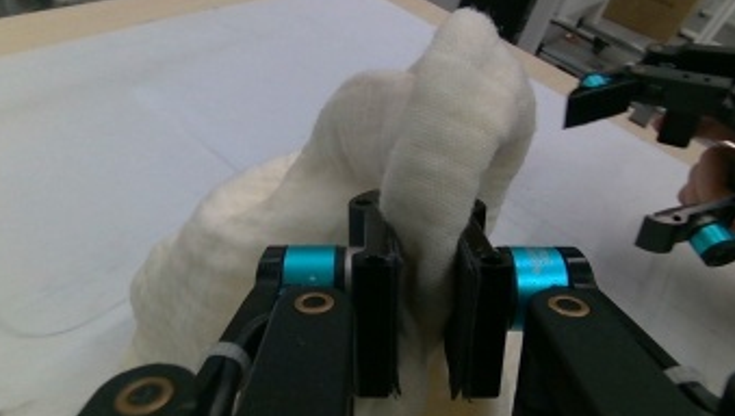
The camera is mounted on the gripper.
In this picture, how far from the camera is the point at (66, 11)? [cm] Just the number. 39.2
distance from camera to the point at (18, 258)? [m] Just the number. 0.225
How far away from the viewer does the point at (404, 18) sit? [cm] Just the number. 52.6
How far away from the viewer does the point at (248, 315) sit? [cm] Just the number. 7.2
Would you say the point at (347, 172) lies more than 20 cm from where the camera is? No
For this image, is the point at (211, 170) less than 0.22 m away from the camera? No
